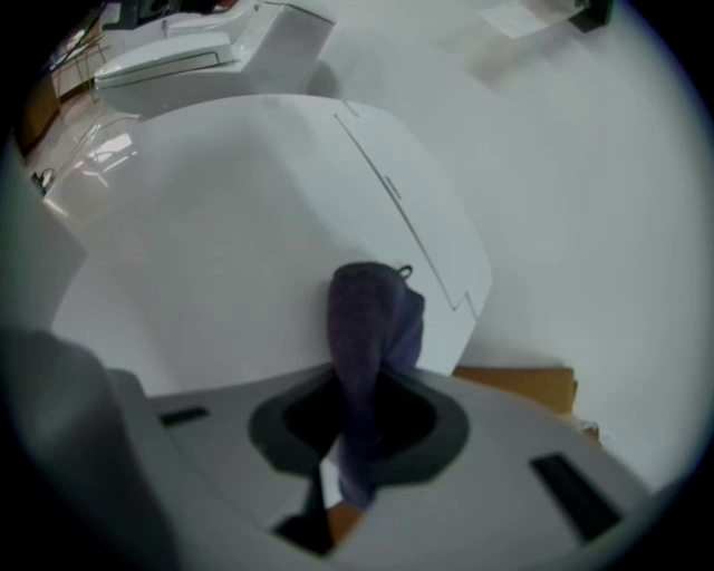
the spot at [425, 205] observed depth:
21.0 cm
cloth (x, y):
[372, 323]
